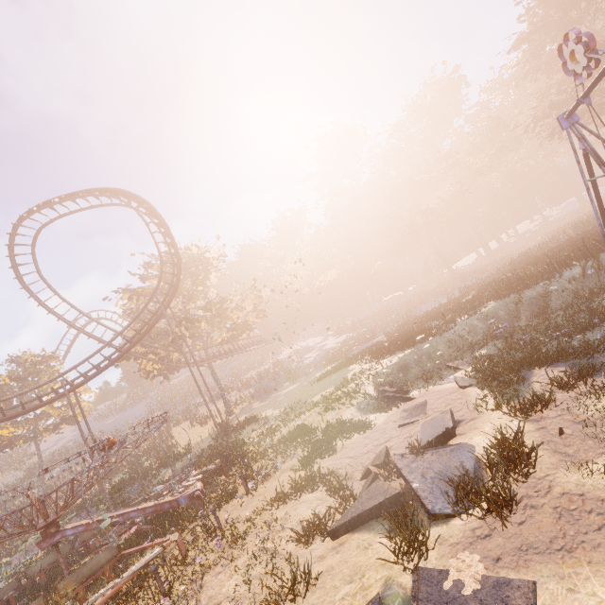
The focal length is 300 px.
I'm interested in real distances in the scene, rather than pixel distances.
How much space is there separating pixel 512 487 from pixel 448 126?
6829cm

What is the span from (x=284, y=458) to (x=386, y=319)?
121 feet

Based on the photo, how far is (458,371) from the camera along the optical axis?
41.9 ft

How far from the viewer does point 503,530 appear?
4.58 metres

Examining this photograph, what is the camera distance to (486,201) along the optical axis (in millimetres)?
76375

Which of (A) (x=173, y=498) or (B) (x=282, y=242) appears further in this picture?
(B) (x=282, y=242)

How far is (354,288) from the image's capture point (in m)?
70.0

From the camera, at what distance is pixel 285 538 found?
713 cm

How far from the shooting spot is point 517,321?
15375mm

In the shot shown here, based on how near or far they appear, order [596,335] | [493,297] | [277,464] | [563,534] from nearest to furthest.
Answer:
1. [563,534]
2. [596,335]
3. [277,464]
4. [493,297]

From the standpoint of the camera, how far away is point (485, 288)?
23.3 m

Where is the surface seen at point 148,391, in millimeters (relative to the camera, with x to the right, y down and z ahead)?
(-37007, 21521, 72875)

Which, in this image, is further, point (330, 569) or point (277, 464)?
point (277, 464)

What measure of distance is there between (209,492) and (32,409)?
14915 mm

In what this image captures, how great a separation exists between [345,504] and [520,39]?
5220 centimetres

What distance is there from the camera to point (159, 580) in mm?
7066

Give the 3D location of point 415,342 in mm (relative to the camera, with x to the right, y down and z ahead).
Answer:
(6629, 2357, 17750)

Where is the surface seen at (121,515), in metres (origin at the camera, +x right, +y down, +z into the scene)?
(-6.92, 8.15, 11.57)

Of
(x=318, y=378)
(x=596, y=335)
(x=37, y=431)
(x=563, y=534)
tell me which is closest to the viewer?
(x=563, y=534)

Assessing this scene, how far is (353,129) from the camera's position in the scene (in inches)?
2504

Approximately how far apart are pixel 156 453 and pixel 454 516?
33.7 m

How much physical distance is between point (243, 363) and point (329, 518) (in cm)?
5924

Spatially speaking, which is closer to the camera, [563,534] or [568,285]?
[563,534]
